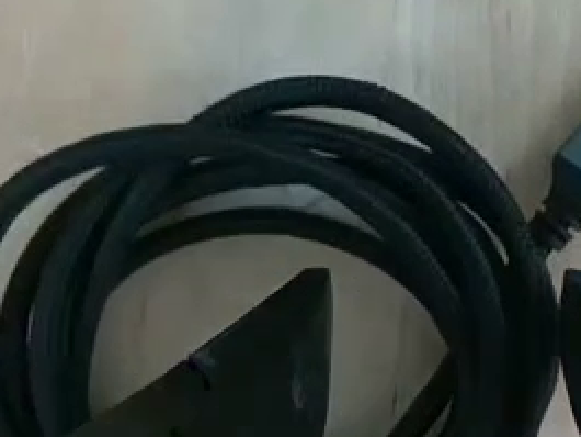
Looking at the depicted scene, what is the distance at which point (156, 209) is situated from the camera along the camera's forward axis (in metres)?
0.117

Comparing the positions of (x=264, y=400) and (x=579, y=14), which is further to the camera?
(x=579, y=14)

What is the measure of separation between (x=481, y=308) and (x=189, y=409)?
0.054 meters

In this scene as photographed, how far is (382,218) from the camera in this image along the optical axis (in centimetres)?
10.7

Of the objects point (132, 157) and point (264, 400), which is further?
point (132, 157)

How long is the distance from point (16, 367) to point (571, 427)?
0.303 feet

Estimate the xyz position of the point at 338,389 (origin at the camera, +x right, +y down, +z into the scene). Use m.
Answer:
(0.009, 0.029, 0.124)

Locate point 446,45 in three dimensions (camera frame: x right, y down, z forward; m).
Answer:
(0.026, -0.029, 0.115)

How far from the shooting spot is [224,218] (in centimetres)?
12.0

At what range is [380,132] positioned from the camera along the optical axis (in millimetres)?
116

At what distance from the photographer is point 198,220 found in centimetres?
12.1

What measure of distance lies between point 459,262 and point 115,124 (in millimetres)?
62

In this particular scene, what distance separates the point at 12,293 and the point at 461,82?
80mm

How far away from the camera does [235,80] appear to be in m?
0.121

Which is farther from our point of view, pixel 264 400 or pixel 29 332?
pixel 29 332

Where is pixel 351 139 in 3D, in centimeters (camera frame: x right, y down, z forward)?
(1.0, -1.2, 10.9)

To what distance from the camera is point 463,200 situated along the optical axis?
0.109 m

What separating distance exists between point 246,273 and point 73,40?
0.049m

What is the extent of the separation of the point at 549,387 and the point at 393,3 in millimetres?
67

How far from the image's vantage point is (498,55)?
11.4cm

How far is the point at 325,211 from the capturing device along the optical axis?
11.9cm
